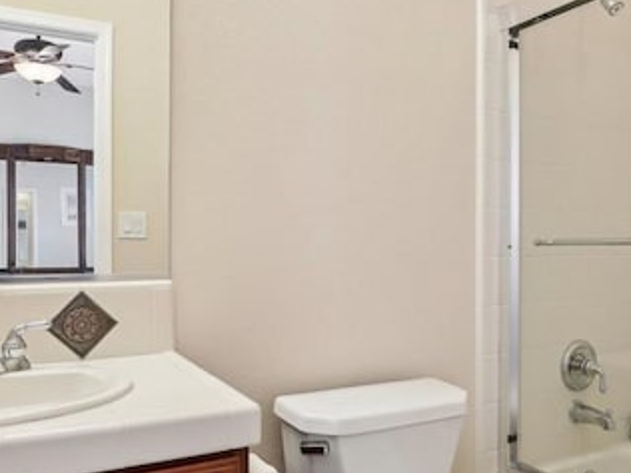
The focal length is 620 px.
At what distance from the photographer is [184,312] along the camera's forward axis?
4.84 feet

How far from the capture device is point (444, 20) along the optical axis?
1.84 metres

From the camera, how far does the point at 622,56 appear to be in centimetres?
192

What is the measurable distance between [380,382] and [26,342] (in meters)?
0.89

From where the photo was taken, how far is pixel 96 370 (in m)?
1.23

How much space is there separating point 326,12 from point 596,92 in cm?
92

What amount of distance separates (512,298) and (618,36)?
33.5 inches

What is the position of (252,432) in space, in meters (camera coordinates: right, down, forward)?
(-0.10, 0.30, 0.95)

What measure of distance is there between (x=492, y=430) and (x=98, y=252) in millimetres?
1256

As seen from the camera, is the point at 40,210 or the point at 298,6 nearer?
the point at 40,210

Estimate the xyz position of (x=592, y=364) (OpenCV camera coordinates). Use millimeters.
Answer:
(865, 400, 1913)

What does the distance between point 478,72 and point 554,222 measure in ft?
1.69

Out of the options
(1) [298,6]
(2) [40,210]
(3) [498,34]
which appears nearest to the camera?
(2) [40,210]

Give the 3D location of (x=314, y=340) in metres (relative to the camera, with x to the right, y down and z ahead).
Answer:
(0.00, 0.27, 1.62)

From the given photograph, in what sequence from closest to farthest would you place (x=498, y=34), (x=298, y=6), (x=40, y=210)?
(x=40, y=210)
(x=298, y=6)
(x=498, y=34)

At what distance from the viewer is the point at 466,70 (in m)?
1.87

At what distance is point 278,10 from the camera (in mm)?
1600

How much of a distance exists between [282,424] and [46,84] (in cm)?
94

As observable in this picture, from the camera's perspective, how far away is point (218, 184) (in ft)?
4.99

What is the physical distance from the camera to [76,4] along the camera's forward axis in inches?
54.9

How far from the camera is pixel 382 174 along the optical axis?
173 cm

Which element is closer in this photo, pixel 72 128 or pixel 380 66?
pixel 72 128
